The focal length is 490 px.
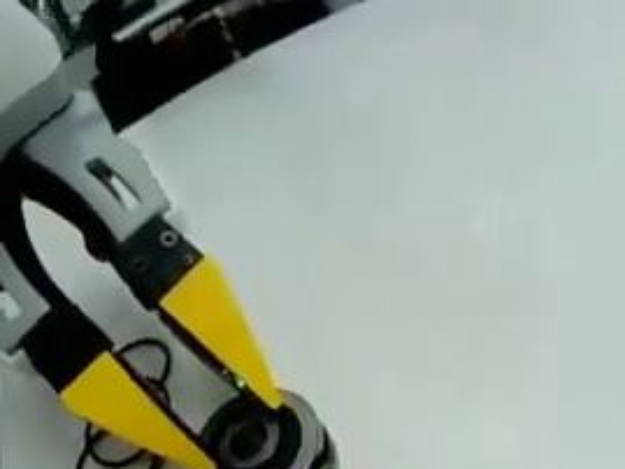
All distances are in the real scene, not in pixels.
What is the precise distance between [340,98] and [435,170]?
147 mm

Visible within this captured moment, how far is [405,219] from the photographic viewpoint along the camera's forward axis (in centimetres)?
22.2

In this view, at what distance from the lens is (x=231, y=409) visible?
0.144m

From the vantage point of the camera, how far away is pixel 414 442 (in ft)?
0.446

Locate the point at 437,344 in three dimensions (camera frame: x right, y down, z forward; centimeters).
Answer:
(4.3, 3.8, 16.2)

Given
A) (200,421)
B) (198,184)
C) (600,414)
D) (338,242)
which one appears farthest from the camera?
(198,184)

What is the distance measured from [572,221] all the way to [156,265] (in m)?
0.158

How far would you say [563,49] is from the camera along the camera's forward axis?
1.015ft

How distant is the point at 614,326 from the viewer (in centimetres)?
13.7

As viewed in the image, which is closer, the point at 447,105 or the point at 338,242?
the point at 338,242

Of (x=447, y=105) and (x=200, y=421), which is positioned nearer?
(x=200, y=421)

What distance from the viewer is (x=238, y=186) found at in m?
0.311

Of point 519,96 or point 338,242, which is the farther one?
point 519,96

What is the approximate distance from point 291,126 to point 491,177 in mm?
177

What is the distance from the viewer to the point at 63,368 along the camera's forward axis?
124 mm

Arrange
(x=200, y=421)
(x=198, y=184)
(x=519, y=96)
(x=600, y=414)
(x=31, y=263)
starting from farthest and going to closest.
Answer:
1. (x=198, y=184)
2. (x=519, y=96)
3. (x=200, y=421)
4. (x=31, y=263)
5. (x=600, y=414)

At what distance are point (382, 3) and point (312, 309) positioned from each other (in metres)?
0.531

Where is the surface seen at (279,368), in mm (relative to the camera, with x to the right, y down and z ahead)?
(-12, 50, 179)

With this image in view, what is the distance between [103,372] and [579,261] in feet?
0.543

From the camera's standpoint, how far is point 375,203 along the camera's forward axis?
0.791 feet

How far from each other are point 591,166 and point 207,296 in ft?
0.589

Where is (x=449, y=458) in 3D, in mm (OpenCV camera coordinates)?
(40, 65, 128)

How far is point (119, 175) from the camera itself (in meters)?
0.152
